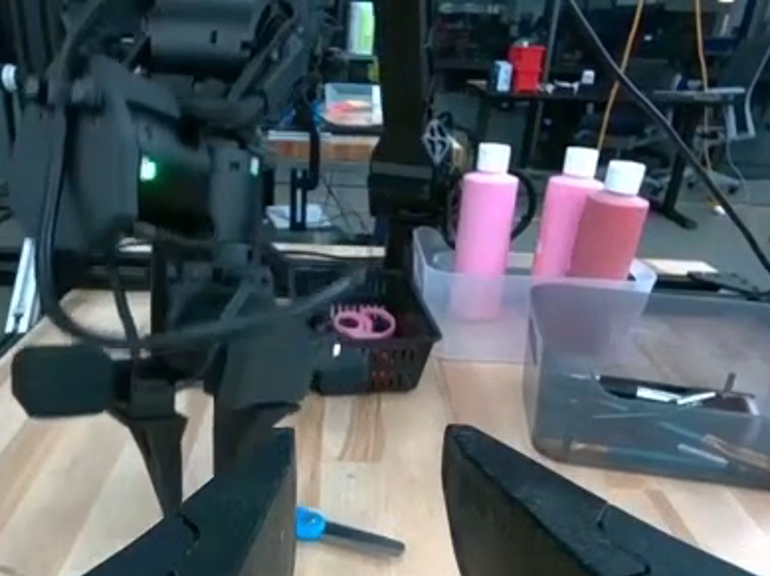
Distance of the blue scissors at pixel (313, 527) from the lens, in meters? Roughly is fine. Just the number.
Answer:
0.37
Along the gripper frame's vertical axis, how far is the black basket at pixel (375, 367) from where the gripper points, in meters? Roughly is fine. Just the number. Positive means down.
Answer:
0.13
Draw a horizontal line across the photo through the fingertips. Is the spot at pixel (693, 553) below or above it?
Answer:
below
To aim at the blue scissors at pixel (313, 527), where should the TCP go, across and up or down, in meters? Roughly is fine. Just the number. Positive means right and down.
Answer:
(-0.02, 0.16)
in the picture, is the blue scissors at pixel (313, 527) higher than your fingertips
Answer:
no
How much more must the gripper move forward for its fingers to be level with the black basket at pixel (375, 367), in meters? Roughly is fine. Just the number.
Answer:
0.36
